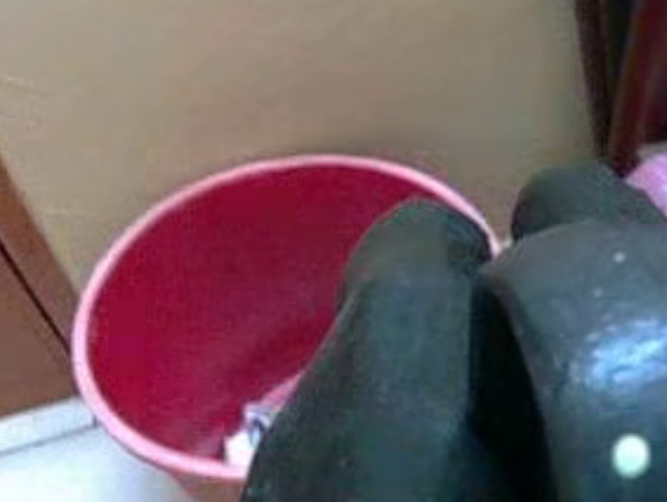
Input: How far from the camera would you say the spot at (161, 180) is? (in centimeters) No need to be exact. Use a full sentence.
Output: The z-distance from the camera to the spot at (161, 180) is 77 cm.
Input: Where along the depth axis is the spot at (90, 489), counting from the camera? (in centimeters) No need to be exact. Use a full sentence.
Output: From the viewpoint of this photo, the spot at (90, 489) is 90 cm away.
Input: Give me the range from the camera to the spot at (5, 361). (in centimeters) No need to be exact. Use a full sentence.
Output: The photo places the spot at (5, 361) at a depth of 91 cm.
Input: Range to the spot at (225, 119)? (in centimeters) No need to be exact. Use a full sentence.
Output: The spot at (225, 119) has a depth from the camera of 73 cm.
